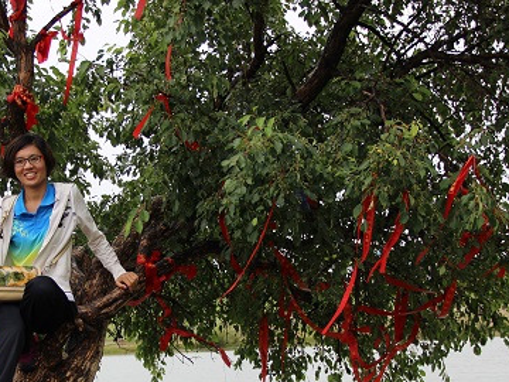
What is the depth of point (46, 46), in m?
8.000
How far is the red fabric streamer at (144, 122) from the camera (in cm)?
714.8
